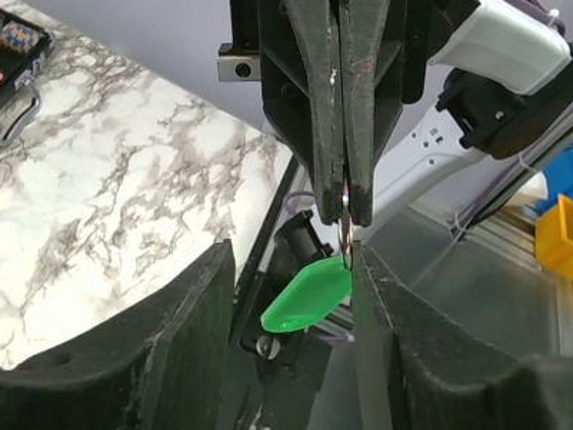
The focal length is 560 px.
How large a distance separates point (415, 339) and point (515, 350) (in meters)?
0.863

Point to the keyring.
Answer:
(343, 242)

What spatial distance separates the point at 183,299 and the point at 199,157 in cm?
73.6

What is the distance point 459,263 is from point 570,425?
93.0 centimetres

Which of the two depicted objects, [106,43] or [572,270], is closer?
[106,43]

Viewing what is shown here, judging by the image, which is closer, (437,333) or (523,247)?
(437,333)

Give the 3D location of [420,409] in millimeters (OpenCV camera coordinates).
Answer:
(12, 17, 48)

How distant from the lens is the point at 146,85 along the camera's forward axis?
865 millimetres

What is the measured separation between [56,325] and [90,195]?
0.177m

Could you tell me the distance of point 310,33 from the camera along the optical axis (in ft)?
0.502

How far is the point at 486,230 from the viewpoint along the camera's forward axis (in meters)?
0.988

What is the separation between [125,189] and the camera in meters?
0.744

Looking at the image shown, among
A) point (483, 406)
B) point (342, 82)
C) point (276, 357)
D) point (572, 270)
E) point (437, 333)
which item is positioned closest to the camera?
point (483, 406)

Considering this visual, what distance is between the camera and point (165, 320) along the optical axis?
3.69 inches

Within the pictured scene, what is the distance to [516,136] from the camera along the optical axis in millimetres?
515

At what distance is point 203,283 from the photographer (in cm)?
11.2

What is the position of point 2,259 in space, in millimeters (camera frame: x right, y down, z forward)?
(-312, 48, 630)

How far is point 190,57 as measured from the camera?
894 millimetres
